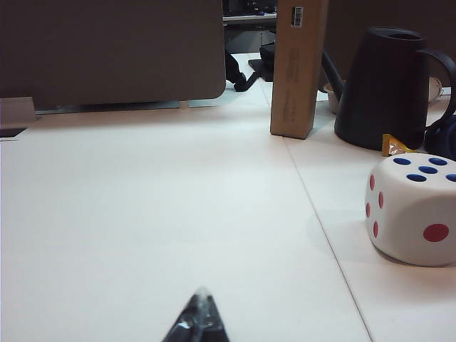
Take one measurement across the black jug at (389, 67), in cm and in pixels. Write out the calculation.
Real size ≈ 17.4 cm
Opposite edges: (389, 28), (389, 133)
Size in the image = 133 − 28 = 105 px
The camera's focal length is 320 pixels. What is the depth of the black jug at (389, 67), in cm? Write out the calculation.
Depth = focal length × real size / size in the image = 320 × 17.4 / 105 = 53.0 cm
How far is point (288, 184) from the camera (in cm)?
45.1
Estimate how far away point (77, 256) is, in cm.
33.4
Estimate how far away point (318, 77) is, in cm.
57.4
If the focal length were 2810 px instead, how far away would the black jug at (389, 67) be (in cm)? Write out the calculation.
Depth = focal length × real size / size in the image = 2810 × 17.4 / 105 = 465.7 cm
